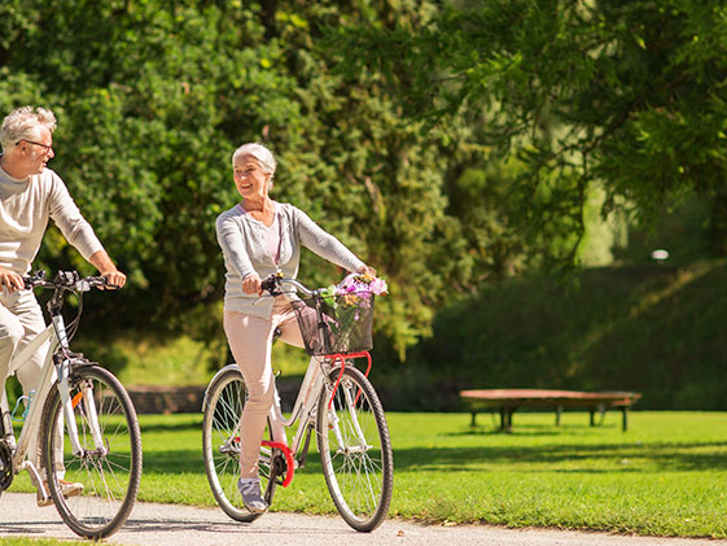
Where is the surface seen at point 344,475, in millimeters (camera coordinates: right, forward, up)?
(-105, 14757, -1089)

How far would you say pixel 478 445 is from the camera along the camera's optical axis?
35.6m

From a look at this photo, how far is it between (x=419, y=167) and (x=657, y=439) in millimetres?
15656

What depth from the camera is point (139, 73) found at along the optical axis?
4061cm

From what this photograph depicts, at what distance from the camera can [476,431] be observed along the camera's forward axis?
45.7 metres

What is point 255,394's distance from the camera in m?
15.2

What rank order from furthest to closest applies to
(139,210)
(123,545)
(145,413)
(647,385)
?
(647,385) > (145,413) > (139,210) > (123,545)

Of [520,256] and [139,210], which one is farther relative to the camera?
[520,256]

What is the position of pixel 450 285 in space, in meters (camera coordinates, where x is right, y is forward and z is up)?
(1.79, 56.78, -0.27)

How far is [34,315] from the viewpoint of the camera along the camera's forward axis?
14774 millimetres

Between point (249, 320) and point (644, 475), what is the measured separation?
986 cm

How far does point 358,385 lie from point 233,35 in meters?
30.3

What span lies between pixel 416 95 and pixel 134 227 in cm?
737

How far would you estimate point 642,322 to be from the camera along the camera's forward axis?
253 feet

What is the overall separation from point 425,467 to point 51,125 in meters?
12.2

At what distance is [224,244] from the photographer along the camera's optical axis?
14.7 metres

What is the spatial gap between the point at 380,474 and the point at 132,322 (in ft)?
159

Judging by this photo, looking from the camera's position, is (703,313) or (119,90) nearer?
(119,90)

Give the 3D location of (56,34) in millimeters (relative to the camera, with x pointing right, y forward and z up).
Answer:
(-4589, 40854, 3565)

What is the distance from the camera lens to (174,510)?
1760 centimetres

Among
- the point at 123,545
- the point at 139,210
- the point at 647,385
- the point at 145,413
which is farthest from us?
the point at 647,385

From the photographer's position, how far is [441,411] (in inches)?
2710

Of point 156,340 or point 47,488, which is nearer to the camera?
point 47,488
